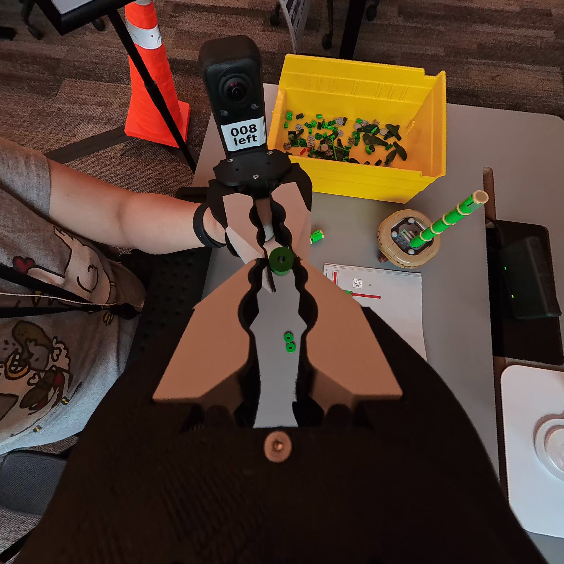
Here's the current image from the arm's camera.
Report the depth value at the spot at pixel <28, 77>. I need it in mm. 1457 mm.
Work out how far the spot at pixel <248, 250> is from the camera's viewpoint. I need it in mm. 171 mm.
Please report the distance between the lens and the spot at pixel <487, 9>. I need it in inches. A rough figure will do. 62 in.
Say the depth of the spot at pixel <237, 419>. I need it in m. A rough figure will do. 0.38 m.
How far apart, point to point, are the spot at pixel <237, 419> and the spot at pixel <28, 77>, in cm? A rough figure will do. 236 cm.
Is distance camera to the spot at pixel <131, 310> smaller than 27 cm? No.
